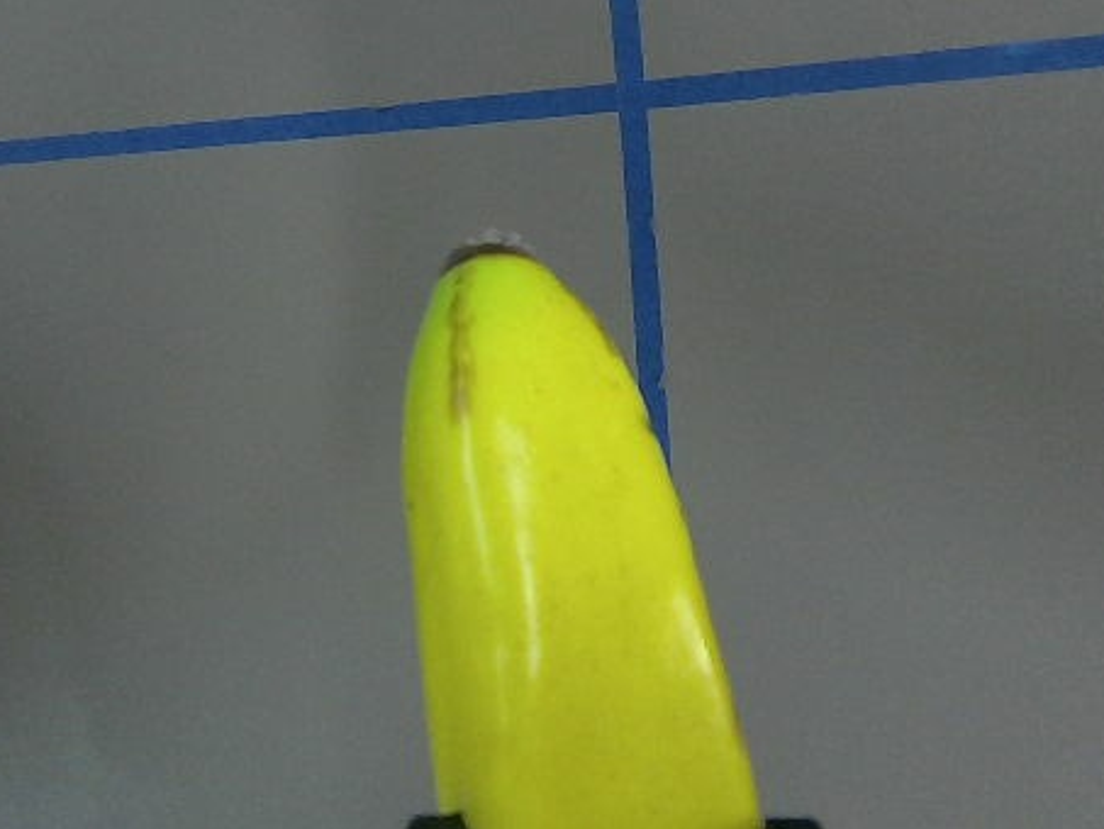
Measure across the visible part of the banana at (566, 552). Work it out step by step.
Physical span ≈ 3.9 cm
Edges: (415, 573), (688, 537)
Span in pixels = √((688 − 415)² + (573 − 537)²) = 275 px
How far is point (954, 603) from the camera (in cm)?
39.0
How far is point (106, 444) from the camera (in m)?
0.479
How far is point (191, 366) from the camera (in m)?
0.463
